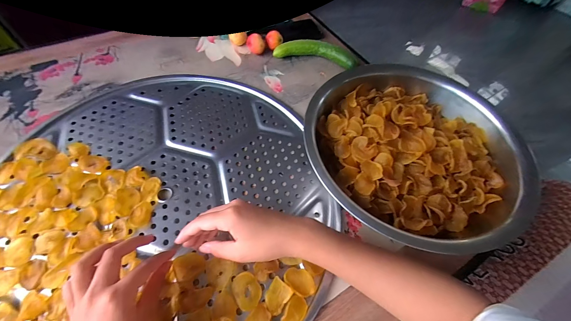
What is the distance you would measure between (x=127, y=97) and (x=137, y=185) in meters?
0.20

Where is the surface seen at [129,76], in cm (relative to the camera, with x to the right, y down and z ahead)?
(-32.6, -17.6, 50.8)

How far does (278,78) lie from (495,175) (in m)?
0.41

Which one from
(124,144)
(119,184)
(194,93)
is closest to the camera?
(119,184)

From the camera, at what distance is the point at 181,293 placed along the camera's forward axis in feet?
0.97

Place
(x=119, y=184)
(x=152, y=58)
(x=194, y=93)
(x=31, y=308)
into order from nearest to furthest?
(x=31, y=308)
(x=119, y=184)
(x=194, y=93)
(x=152, y=58)

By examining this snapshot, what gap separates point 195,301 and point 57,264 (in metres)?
0.18

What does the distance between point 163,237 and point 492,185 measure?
473 millimetres

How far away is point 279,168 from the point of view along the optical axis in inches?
15.86

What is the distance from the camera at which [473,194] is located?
0.34 meters

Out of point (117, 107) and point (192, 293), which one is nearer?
point (192, 293)

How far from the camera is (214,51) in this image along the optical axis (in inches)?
22.13

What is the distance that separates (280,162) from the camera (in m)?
0.41

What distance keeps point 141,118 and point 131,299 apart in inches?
12.14

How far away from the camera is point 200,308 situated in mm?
289

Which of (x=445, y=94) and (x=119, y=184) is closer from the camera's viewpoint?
(x=119, y=184)

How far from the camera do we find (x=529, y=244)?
0.56m

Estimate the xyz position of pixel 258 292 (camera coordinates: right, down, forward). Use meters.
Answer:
(-0.033, 0.165, 0.302)

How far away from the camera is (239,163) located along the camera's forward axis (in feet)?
1.32

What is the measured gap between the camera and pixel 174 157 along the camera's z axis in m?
0.40

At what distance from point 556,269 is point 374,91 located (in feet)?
1.84

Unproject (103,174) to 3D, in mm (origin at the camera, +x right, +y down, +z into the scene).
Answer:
(-277, 21, 367)

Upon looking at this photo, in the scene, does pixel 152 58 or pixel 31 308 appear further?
pixel 152 58
